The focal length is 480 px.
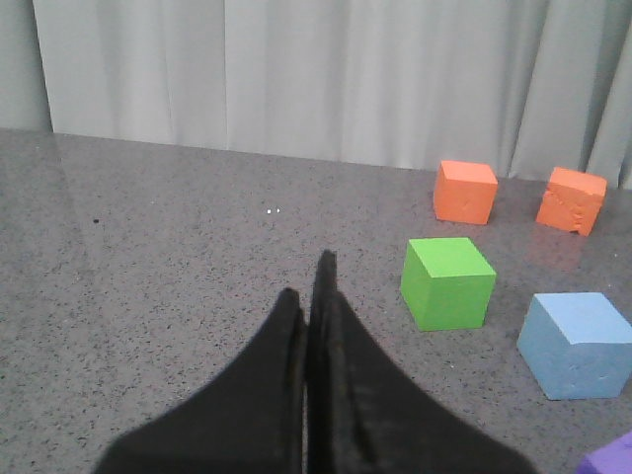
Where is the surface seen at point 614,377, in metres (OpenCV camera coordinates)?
(0.230, 0.125, 0.376)

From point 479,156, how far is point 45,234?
59.4 cm

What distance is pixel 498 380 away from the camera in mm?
397

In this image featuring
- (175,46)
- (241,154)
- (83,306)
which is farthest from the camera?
(241,154)

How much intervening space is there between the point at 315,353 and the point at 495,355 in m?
0.358

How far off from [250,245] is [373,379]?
1.551ft

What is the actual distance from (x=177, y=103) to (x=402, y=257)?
0.432 meters

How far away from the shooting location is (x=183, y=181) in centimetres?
67.1

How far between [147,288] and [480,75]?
1.714 ft

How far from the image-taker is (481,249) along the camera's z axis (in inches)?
22.29

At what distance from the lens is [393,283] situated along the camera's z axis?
0.498 m

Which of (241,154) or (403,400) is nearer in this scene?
(403,400)

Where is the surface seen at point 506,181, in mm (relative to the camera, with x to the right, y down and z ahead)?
(287, -51, 737)

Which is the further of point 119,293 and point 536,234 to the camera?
point 536,234

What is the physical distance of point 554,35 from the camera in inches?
24.93

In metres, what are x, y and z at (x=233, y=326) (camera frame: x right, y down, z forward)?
(-0.074, 0.099, 0.431)

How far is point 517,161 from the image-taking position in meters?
0.733

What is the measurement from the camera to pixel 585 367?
367 mm

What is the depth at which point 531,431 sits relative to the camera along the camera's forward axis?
0.356 metres

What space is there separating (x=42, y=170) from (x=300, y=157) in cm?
36.6

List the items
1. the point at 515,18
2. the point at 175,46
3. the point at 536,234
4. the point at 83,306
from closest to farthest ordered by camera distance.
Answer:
the point at 83,306
the point at 536,234
the point at 515,18
the point at 175,46

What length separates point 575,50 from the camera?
64.3cm
